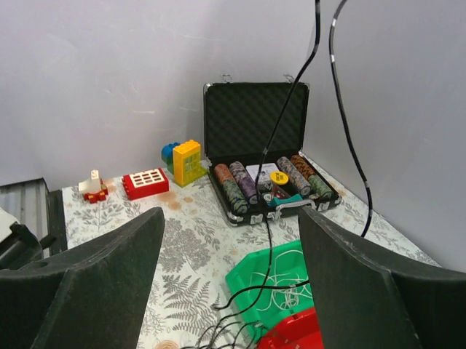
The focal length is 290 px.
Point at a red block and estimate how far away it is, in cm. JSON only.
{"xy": [141, 185], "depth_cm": 68.2}
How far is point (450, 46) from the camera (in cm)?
51.8
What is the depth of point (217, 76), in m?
0.778
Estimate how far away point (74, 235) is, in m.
0.582
